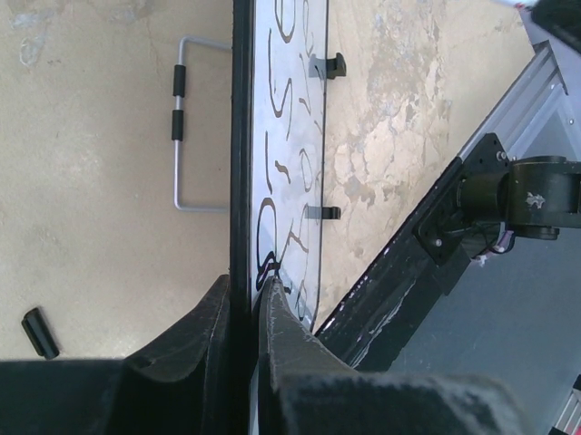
**Question:** Farther one, pixel x=12, y=322 or pixel x=264, y=82? Answer in JSON.
**Answer:** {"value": "pixel x=12, y=322"}

